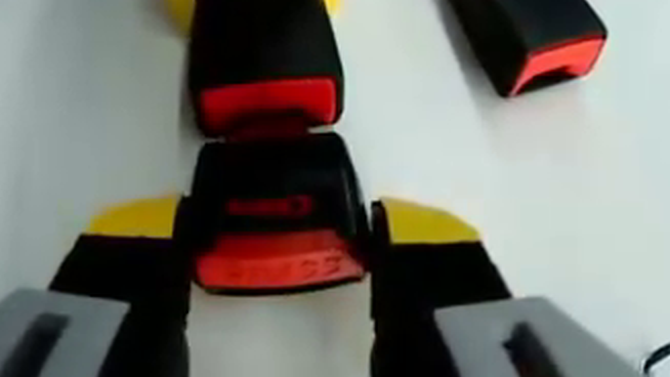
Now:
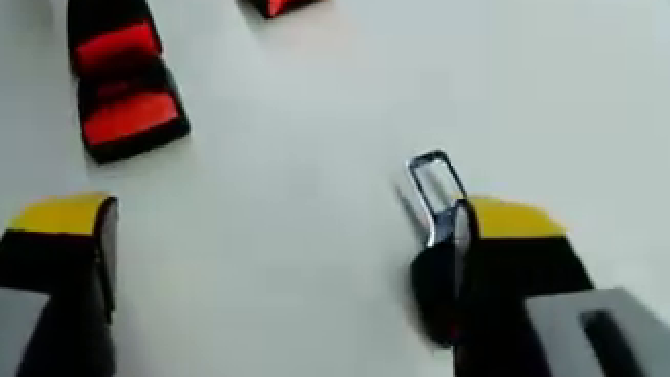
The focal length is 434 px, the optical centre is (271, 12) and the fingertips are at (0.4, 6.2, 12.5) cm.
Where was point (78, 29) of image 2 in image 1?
[209, 60]
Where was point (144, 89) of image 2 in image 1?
[319, 226]
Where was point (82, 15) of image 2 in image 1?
[226, 40]
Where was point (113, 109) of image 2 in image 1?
[265, 249]
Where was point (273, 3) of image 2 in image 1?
[523, 77]
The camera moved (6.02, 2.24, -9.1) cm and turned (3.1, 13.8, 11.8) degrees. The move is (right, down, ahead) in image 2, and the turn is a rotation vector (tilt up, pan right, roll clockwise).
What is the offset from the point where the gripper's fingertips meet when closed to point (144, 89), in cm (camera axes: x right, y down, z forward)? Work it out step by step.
In image 1: (319, 226)
Lens distortion: large, but it mostly cancels out here
With the camera's turn undone = (319, 226) rotated by (-3.1, -13.8, -11.8) degrees = (261, 250)
Shift in y = 250 − 89 = 161 px
Pixels from centre = 250 − 12 = 238 px
Depth = (focal length × move down − pixels from centre × move ahead) ÷ shift = (434 × 2.24 − 238 × (-9.1)) ÷ 161 = (972.16 − (-2165.8)) ÷ 161 = 3137.96 ÷ 161 = 19.5 cm
Right of the camera ≈ -6.0 cm
Down from the camera ≈ 3.6 cm
From the fingertips = (right, down, depth) − fingertips = (-6.0, 3.6, 19.5) − (0.4, 6.2, 12.5) = (-6.4, -2.6, 7.0) cm
Is that point where the fingertips would close? no
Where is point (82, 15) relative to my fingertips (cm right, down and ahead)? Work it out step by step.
In image 1: (226, 40)
Lens distortion: small
With the camera's turn undone = (226, 40) rotated by (-3.1, -13.8, -11.8) degrees = (125, 86)
Shift in y = 86 − 15 = 71 px
Pixels from centre = 86 − 12 = 74 px
Depth = (focal length × move down − pixels from centre × move ahead) ÷ shift = (434 × 2.24 − 74 × (-9.1)) ÷ 71 = (972.16 − (-673.4)) ÷ 71 = 1645.56 ÷ 71 = 23.2 cm
Right of the camera ≈ -10.8 cm
Down from the camera ≈ 0.2 cm
From the fingertips = (right, down, depth) − fingertips = (-10.8, 0.2, 23.2) − (0.4, 6.2, 12.5) = (-11.2, -6.0, 10.7) cm
Is that point where the fingertips would close? no
